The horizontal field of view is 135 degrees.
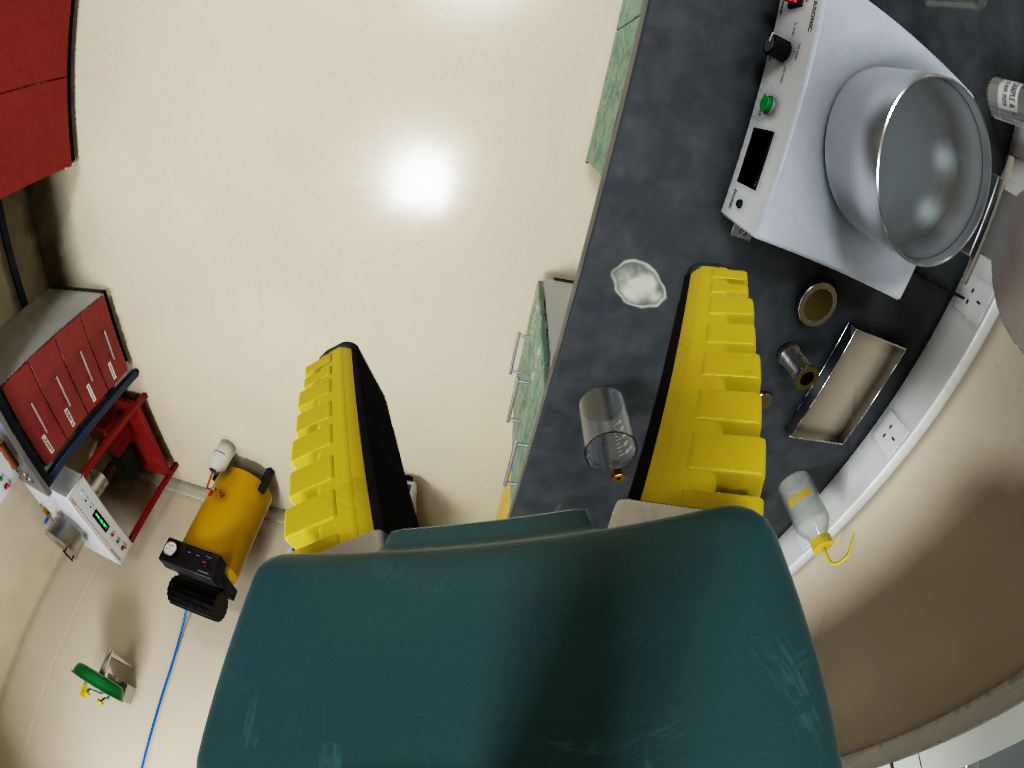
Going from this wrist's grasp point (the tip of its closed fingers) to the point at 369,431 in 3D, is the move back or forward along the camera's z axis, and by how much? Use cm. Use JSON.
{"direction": "back", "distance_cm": 3.9}

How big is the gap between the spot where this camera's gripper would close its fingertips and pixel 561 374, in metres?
0.455

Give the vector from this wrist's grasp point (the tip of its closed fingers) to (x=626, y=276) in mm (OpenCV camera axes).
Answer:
(135, -114, 359)

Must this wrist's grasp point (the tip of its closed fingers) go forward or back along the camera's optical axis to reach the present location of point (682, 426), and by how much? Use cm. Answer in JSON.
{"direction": "back", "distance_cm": 6.7}

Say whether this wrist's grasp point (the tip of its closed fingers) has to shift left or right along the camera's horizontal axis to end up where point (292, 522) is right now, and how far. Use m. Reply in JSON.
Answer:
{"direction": "left", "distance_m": 0.048}

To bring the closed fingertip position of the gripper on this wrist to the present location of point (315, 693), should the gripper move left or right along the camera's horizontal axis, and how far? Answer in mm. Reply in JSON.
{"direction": "left", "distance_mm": 26}

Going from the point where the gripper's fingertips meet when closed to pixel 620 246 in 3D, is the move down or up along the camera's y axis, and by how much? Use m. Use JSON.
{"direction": "up", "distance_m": 0.145}

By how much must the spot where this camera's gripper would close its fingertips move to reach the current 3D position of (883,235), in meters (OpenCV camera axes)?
(0.331, -0.119, 0.133)

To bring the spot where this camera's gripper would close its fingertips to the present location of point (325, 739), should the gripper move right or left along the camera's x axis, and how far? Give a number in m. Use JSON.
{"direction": "left", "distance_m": 0.024}

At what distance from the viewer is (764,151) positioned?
13.25 inches

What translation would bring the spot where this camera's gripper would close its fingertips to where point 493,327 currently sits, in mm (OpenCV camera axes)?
(-69, -186, 1394)

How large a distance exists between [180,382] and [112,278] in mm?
638

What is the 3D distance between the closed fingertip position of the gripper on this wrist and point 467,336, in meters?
1.438

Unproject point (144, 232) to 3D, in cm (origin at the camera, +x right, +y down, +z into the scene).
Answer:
(-151.4, -62.4, 125.6)

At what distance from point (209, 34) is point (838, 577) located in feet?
7.562

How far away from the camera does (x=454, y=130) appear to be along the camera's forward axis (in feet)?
3.674

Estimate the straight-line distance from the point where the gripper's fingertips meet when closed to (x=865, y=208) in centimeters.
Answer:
36.9

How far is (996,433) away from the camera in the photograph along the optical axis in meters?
0.373

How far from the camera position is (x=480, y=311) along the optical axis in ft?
4.907

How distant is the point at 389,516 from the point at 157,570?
2.814 meters
